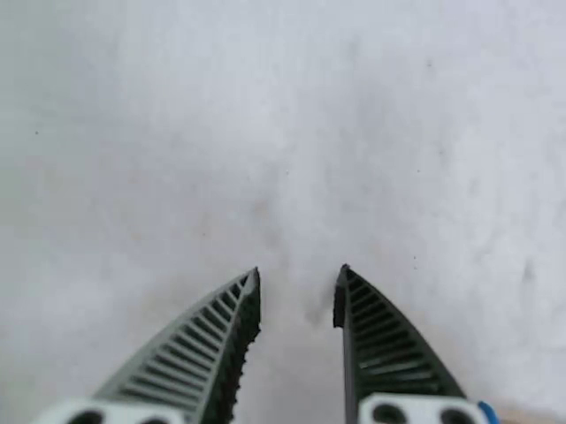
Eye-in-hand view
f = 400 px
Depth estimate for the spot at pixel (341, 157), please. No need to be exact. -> Roughly 152 millimeters.
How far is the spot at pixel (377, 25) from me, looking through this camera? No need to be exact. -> Roughly 151 millimeters.
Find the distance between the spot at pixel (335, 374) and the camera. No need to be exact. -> Roughly 156 millimeters.
